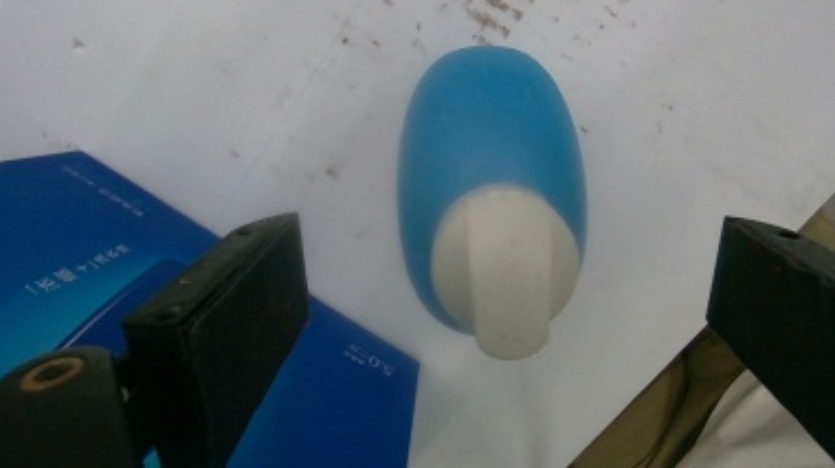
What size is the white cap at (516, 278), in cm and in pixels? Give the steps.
Real size ≈ 3.2 cm
Opposite edges: (453, 207), (553, 319)
Apparent size = √((553 - 453)² + (319 - 207)²) = 150 px
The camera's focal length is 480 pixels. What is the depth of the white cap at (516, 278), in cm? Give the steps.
Depth = focal length · real size / apparent size = 480 · 3.2 / 150 = 10.2 cm
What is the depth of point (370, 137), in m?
0.285
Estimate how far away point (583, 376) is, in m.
0.333
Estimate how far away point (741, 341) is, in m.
0.089
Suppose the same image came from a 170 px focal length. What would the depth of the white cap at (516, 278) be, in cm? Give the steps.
Depth = focal length · real size / apparent size = 170 · 3.2 / 150 = 3.6 cm
